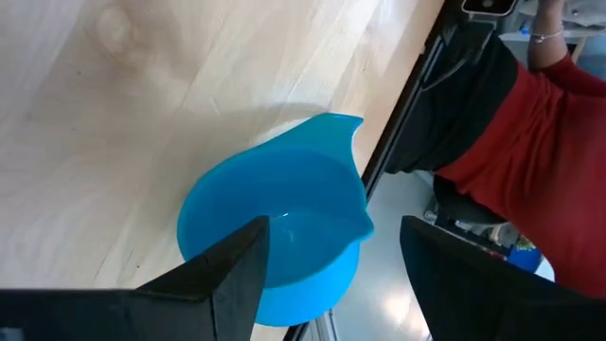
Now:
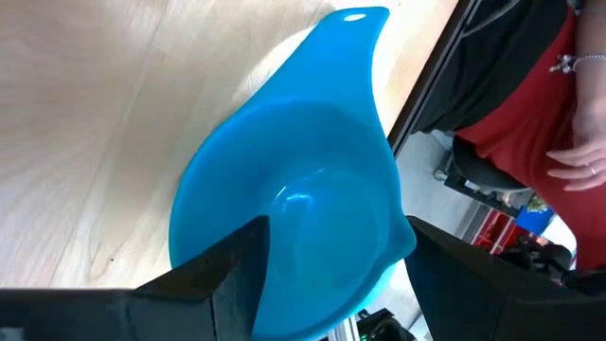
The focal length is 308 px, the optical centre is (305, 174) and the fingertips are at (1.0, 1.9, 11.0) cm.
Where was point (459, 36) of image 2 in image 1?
[419, 91]
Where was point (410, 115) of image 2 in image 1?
[382, 154]
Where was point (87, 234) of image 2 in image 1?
[123, 244]
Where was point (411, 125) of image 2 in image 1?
[384, 162]
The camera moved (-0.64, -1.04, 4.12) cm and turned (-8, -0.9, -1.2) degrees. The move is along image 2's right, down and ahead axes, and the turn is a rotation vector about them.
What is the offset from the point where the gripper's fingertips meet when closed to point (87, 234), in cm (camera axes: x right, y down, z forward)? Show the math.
In image 1: (123, 244)
Lens distortion: small
Corrected for the turn = (123, 244) rotated by (8, 0.9, 1.2) degrees = (132, 196)
Shift in x = 132 - 87 = 45 px
Pixels from centre = 132 - 305 = -173 px
Depth = (focal length * move right - pixels from centre * move ahead) / shift = (308 * (-0.64) - (-173) * 4.12) / 45 = (-197.12 - (-712.76)) / 45 = 515.64 / 45 = 11.5 cm
Right of the camera: about -8.3 cm
Down from the camera: about 2.3 cm
From the fingertips = (right, down, depth) - fingertips = (-8.3, 2.3, 11.5) - (1.0, 1.9, 11.0) = (-9.3, 0.4, 0.5) cm
Between the fingers? no
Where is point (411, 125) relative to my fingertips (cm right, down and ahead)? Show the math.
In image 1: (384, 162)
Lens distortion: small
Corrected for the turn = (384, 162) rotated by (8, 0.9, 1.2) degrees = (391, 120)
Shift in x = 391 - 411 = -20 px
Pixels from centre = 391 - 305 = 86 px
Depth = (focal length * move right - pixels from centre * move ahead) / shift = (308 * (-0.64) - 86 * 4.12) / (-20) = (-197.12 - 354.32) / (-20) = -551.44 / (-20) = 27.6 cm
Right of the camera = (x - centre x) * depth / focal length = (411 - 305) * 27.6 / 308 = 9.5 cm
Down from the camera = (y - centre y) * depth / focal length = (125 - 174) * 27.6 / 308 = -4.4 cm
From the fingertips = (right, down, depth) - fingertips = (9.5, -4.4, 27.6) - (1.0, 1.9, 11.0) = (8.5, -6.3, 16.6) cm
Between the fingers? no
